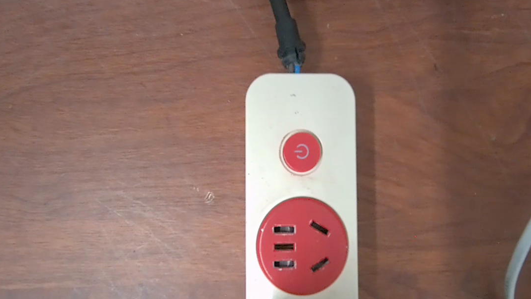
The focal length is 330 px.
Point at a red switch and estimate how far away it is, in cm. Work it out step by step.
Pixel: (301, 150)
Edge pixels: (281, 152), (321, 152)
Apparent size = 321 - 281 = 40 px
Physical size: about 1.6 cm
Distance from the camera = focal length * physical size / apparent size = 330 * 1.6 / 40 = 13.2 cm
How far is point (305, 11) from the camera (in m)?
0.16
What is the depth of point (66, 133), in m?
0.16
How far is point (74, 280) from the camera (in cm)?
15.5
